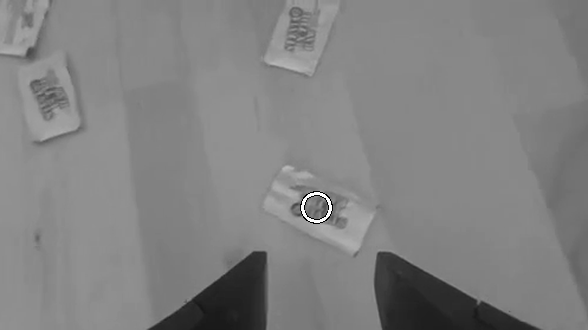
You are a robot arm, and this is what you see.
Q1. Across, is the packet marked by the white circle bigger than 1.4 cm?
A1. Yes

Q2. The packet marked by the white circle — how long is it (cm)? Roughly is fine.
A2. 6 cm

